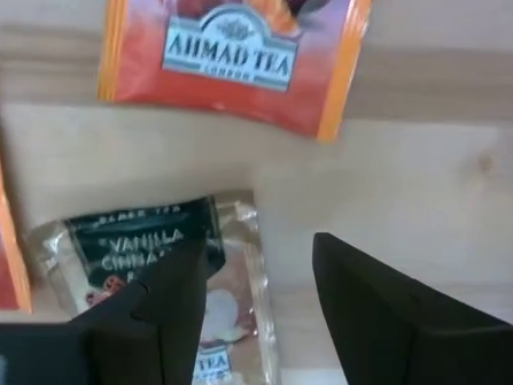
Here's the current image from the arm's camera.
Q1. vertical offset, wrist-cam image, gripper line to the pale vanilla tea sachet seen at (x=239, y=272)
(Unit: cm) Answer in a sentence.
A1. In the gripper frame, the vertical correction needed to align with the pale vanilla tea sachet seen at (x=239, y=272) is 1.2 cm down.

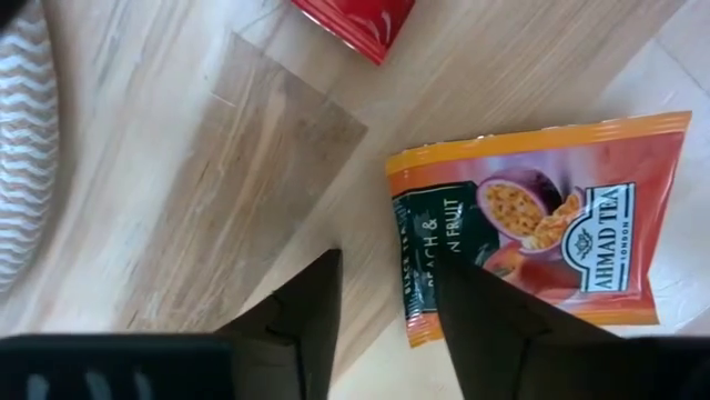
Q2. vertical offset, wrist-cam image, gripper line to the orange tea sachet seen at (x=533, y=245)
(Unit: cm) Answer in a sentence.
A2. In the gripper frame, the vertical correction needed to align with the orange tea sachet seen at (x=533, y=245) is 1.3 cm up.

